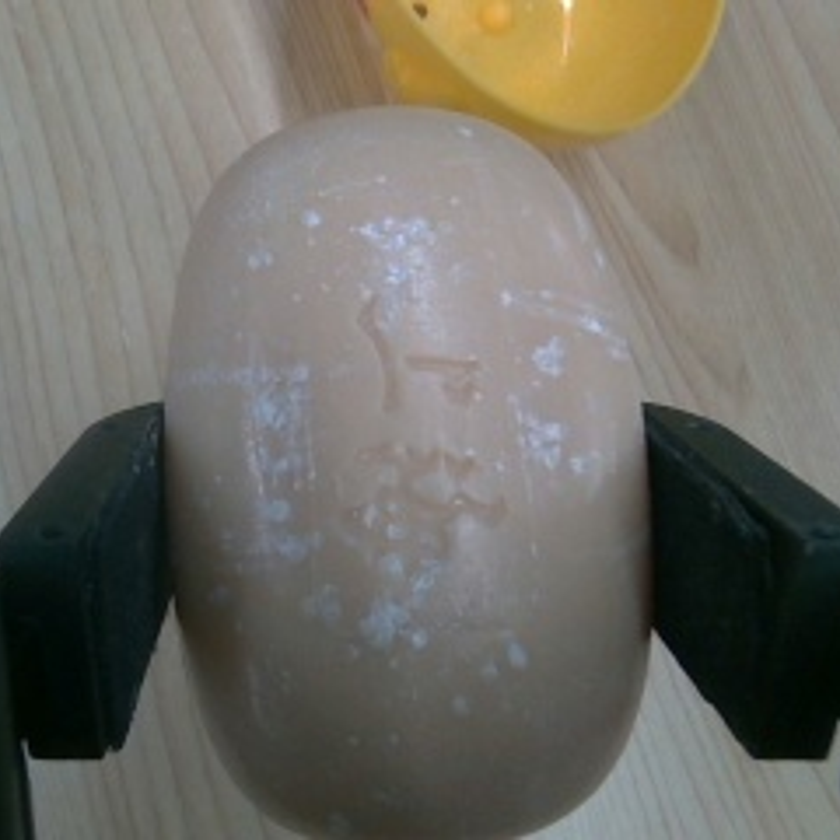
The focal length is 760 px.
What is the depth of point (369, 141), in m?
0.080
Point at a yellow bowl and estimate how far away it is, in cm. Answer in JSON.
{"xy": [568, 68], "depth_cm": 17.4}
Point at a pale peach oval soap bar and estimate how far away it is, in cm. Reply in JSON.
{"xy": [407, 484], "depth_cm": 6.8}
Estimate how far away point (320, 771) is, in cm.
7.1
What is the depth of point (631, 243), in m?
0.192
